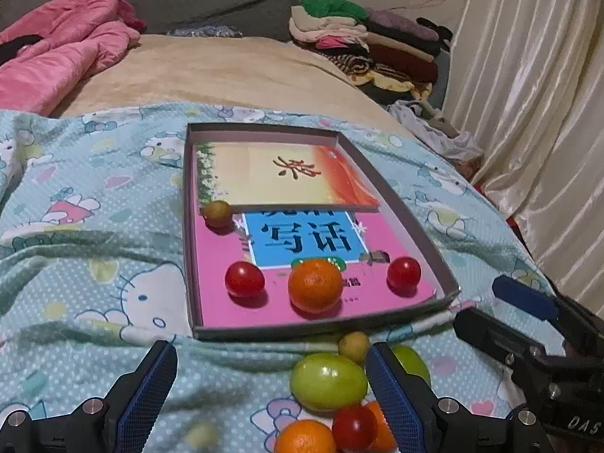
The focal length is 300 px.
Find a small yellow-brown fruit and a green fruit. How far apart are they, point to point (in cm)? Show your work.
Small yellow-brown fruit: at (217, 211), depth ~ 24.9 cm
Green fruit: at (328, 381), depth ~ 16.9 cm
Gap across the image ~ 14.4 cm
Depth gap = 24.9 - 16.9 = 8.0 cm
Distance = sqrt(gap across the image**2 + depth gap**2) = sqrt(14.4**2 + 8.0**2) = 16.5 cm
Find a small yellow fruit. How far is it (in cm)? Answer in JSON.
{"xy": [353, 344], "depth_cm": 19.0}
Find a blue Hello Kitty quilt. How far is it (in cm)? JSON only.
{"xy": [41, 275], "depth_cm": 19.4}
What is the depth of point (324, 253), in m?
0.266
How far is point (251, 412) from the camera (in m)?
0.174
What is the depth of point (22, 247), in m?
0.190
